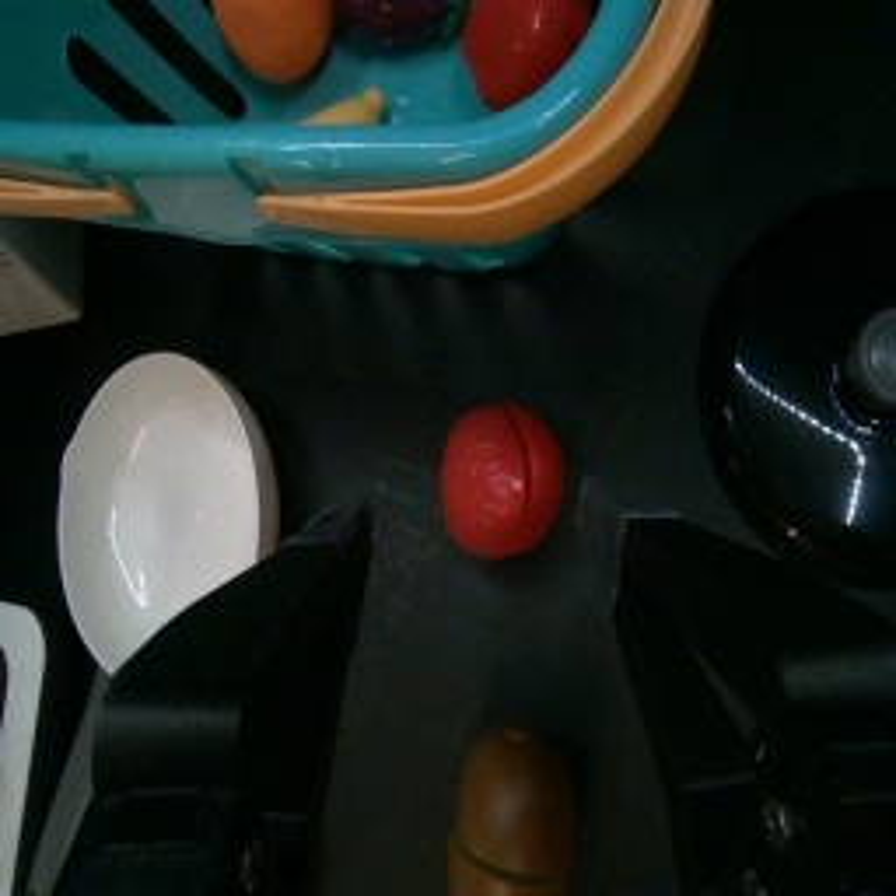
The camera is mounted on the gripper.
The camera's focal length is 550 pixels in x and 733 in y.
The red tomato at (498, 481) — how wide is it in reality? Round it. Spell it out.
Answer:
Four centimetres
